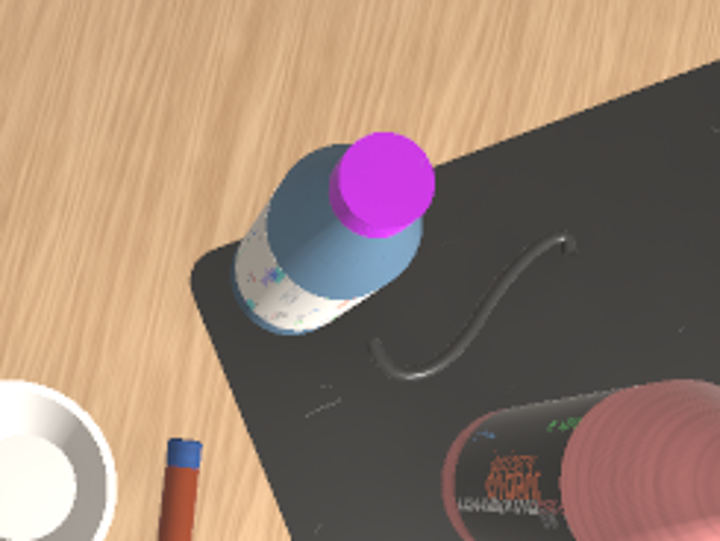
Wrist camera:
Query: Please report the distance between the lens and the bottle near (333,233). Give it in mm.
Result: 335
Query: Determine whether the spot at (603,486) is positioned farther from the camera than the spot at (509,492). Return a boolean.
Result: false
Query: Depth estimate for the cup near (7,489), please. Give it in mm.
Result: 403
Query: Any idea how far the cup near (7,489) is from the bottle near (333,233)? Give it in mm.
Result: 182
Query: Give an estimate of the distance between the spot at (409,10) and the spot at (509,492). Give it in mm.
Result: 233
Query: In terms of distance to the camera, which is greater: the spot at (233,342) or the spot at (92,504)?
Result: spot at (233,342)
